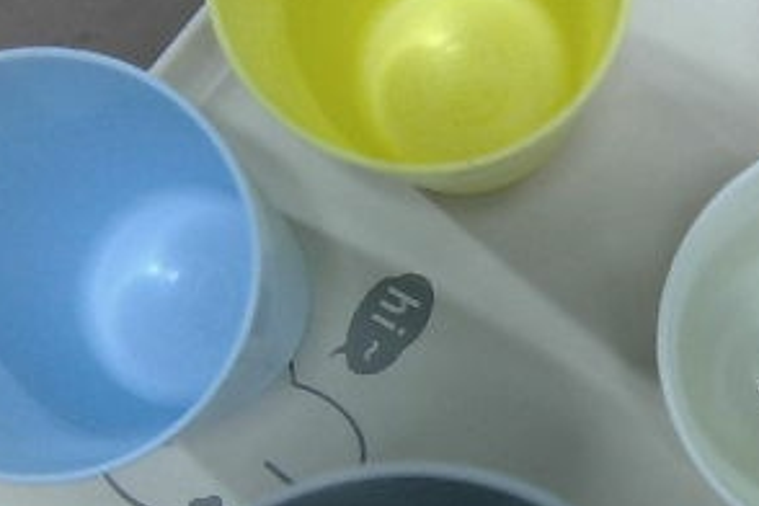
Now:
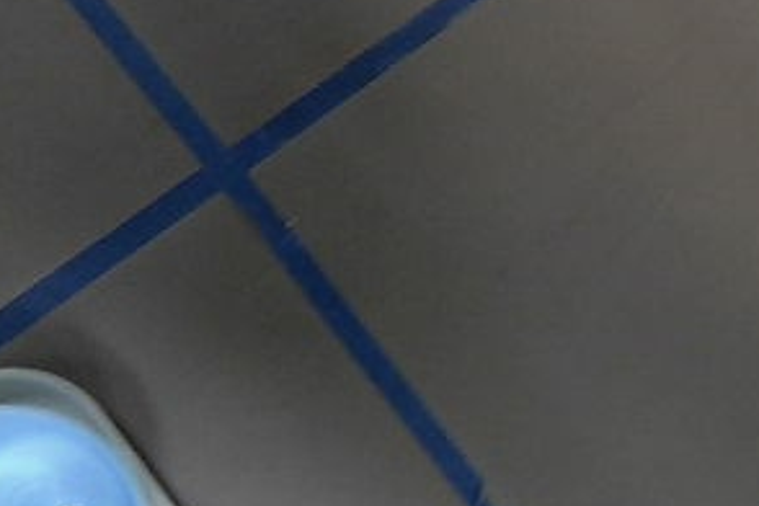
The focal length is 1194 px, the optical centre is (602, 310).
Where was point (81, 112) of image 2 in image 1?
out of view
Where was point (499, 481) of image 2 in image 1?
out of view
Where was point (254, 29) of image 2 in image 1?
out of view
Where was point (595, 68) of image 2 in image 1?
out of view
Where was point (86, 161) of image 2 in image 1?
out of view
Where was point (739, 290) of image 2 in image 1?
out of view
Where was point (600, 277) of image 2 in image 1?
out of view
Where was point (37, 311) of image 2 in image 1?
out of view
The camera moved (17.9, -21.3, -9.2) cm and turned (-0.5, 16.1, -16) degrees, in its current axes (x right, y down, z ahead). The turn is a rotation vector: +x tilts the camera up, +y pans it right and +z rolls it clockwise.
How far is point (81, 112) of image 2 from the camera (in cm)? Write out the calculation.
In image 1: out of view, so can't triangulate
Depth by eye ≈ 40.2 cm
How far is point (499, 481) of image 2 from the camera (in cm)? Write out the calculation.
In image 1: out of view, so can't triangulate
Depth by eye ≈ 44.5 cm
